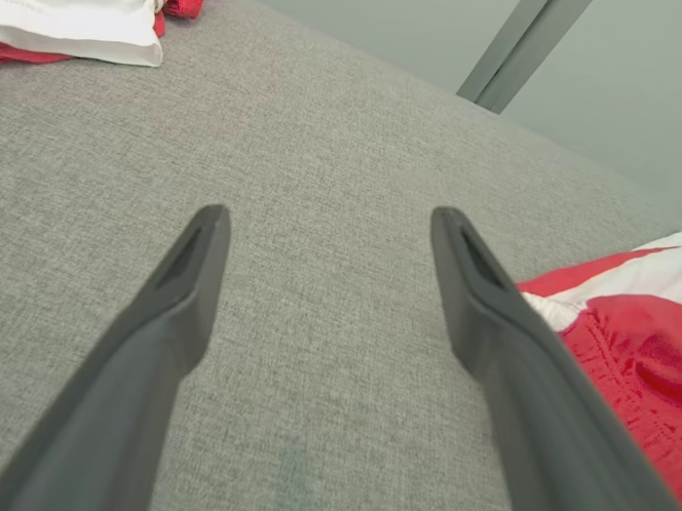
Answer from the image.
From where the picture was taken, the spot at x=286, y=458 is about 16.7 cm away.
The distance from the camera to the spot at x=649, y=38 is 63.1 cm.
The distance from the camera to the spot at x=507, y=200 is 31.0 cm.
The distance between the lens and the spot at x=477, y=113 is 40.1 cm.
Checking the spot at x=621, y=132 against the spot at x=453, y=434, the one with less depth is the spot at x=453, y=434.
